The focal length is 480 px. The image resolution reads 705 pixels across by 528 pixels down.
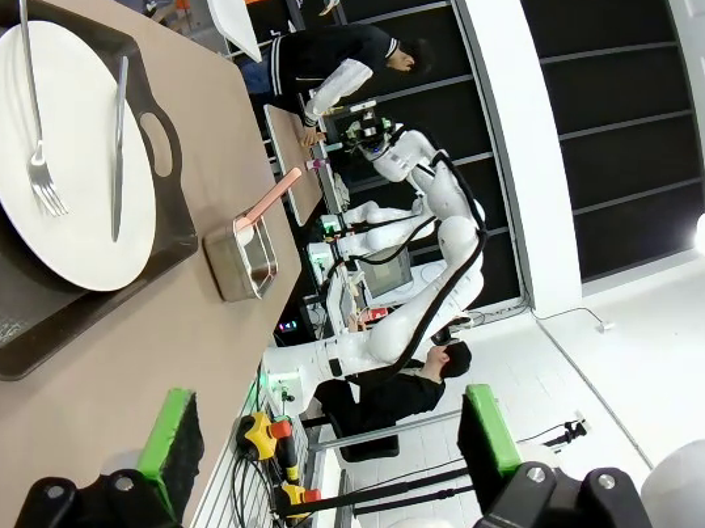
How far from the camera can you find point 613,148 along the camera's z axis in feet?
14.419

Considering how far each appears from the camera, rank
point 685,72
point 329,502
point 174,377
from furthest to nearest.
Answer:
point 685,72 > point 329,502 > point 174,377

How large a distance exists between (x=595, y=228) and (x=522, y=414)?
2.362 metres

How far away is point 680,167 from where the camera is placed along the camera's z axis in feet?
14.404

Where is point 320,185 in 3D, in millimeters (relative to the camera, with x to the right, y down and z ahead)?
(-218, -540, 3241)

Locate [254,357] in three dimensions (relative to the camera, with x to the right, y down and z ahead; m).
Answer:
(-0.157, 0.151, 0.750)

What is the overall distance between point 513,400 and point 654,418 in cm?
119.1

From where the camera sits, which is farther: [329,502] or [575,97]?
[575,97]

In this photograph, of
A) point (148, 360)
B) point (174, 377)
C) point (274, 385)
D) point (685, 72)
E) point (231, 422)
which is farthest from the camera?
point (685, 72)

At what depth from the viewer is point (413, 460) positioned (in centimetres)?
328.5

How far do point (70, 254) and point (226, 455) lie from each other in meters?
0.643

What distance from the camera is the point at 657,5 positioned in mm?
3868

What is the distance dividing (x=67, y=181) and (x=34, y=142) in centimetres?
5.0

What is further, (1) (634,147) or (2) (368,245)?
(1) (634,147)

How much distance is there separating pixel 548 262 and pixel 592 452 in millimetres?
2459

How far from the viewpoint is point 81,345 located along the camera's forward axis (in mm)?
341

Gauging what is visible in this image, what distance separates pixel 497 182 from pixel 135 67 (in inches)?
185.37

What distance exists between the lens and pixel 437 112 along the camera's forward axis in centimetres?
465.5

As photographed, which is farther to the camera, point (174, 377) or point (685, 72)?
point (685, 72)

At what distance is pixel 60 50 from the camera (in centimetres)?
34.8

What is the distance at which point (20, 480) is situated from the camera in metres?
0.229

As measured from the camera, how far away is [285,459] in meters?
1.072

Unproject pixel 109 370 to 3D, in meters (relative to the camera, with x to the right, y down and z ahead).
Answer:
(-0.209, 0.092, 0.368)
